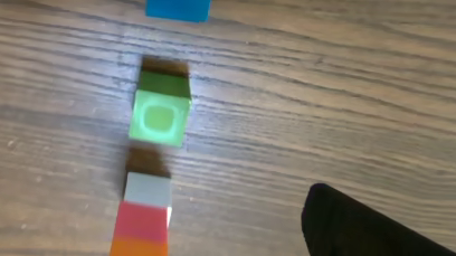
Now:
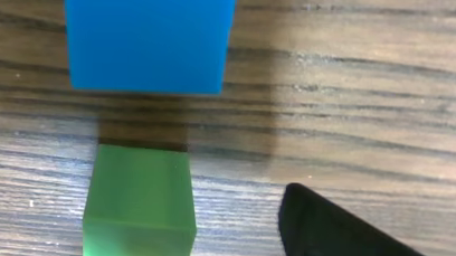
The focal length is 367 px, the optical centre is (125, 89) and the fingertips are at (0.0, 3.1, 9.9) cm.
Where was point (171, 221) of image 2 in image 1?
[180, 94]
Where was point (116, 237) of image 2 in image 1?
[152, 99]
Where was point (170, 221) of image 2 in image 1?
[179, 95]
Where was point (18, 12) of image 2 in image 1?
out of view
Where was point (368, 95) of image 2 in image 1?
[281, 50]
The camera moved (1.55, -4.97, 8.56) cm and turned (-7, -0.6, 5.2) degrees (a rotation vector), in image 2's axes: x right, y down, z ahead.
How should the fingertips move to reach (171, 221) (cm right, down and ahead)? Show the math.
Same point in image 1: (180, 94)
Lens distortion: small
With the camera's turn undone = (180, 94) rotated by (7, 0.6, -5.2) degrees = (182, 44)
Parallax in y = 44 - 221 = -177 px
Pixels from centre = 44 - 89 = -45 px
Depth = (focal length * move down - pixels from centre * move ahead) / parallax = (367 * (-4.97) - (-45) * 8.56) / (-177) = (-1823.99 - (-385.2)) / (-177) = -1438.79 / (-177) = 8.1 cm
Right of the camera = (x - centre x) * depth / focal length = (171 - 125) * 8.1 / 367 = 1.0 cm
Down from the camera = (y - centre y) * depth / focal length = (221 - 89) * 8.1 / 367 = 2.9 cm
From the fingertips = (right, down, depth) - fingertips = (1.0, 2.9, 8.1) - (0.0, 3.1, 9.9) = (1.0, -0.2, -1.8) cm
If I closed now, would that point be between the fingertips? yes
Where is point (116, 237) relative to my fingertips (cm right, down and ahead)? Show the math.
Same point in image 1: (152, 99)
Lens distortion: small
With the camera's turn undone = (152, 99) rotated by (7, 0.6, -5.2) degrees = (155, 51)
Parallax in y = 51 - 237 = -186 px
Pixels from centre = 51 - 89 = -38 px
Depth = (focal length * move down - pixels from centre * move ahead) / parallax = (367 * (-4.97) - (-38) * 8.56) / (-186) = (-1823.99 - (-325.28)) / (-186) = -1498.71 / (-186) = 8.1 cm
Right of the camera = (x - centre x) * depth / focal length = (116 - 125) * 8.1 / 367 = -0.2 cm
Down from the camera = (y - centre y) * depth / focal length = (237 - 89) * 8.1 / 367 = 3.3 cm
From the fingertips = (right, down, depth) - fingertips = (-0.2, 3.3, 8.1) - (0.0, 3.1, 9.9) = (-0.2, 0.2, -1.8) cm
If I closed now, would that point be between the fingertips? yes
